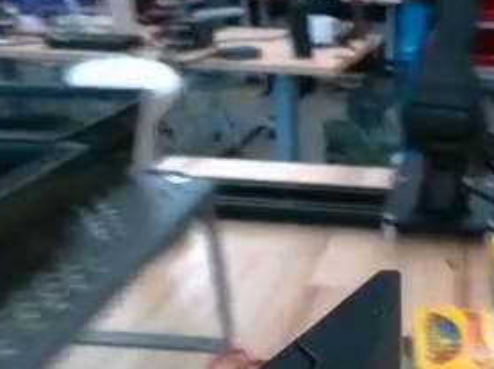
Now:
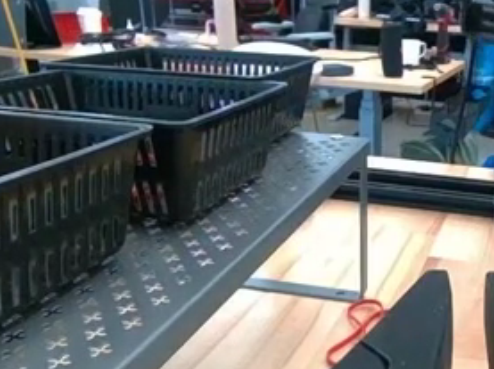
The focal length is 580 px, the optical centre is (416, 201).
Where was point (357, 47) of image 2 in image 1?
[274, 20]
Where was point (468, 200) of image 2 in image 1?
[356, 214]
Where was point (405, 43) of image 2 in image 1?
[316, 21]
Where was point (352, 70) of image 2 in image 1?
[261, 52]
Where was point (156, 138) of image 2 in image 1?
out of view
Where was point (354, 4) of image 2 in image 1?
out of view
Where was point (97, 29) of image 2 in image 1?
out of view
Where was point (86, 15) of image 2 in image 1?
out of view
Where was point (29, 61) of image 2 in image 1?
out of view
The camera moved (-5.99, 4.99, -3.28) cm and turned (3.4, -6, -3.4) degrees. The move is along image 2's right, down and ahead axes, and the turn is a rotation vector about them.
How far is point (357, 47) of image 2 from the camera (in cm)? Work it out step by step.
In image 1: (274, 20)
Lens distortion: small
Corrected for the turn = (274, 20) rotated by (-3.4, 6, 3.4) degrees = (348, 54)
Disparity in x = 348 - 357 = -9 px, too small to triangulate
Depth ≈ 350.3 cm
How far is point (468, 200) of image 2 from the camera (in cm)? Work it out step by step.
In image 1: (356, 214)
Lens distortion: small
Corrected for the turn = (356, 214) rotated by (-3.4, 6, 3.4) degrees = (415, 247)
Disparity in x = 415 - 468 = -53 px
Pixels from centre = 415 - 416 = -1 px
Depth = (focal length · move right - pixels from centre · move ahead) / disparity = (580 · (-5.99) - (-1) · (-3.28)) / (-53) = (-3474.2 - 3.28) / (-53) = -3477.48 / (-53) = 65.6 cm
